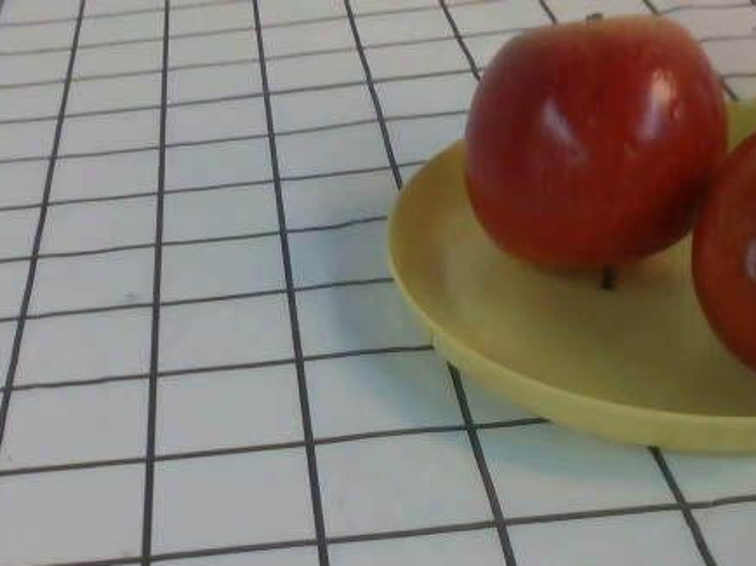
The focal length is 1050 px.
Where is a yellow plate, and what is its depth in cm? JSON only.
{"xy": [628, 365], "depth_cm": 31.9}
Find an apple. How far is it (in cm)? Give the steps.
Pixel: (596, 122)
Opposite edges: (464, 142), (725, 142)
Span in the image = 725 - 464 = 261 px
Real span: about 7.4 cm
Depth = focal length * real span / span in the image = 1050 * 7.4 / 261 = 29.8 cm
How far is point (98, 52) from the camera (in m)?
0.545
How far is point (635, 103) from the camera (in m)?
0.292
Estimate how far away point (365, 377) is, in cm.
33.2
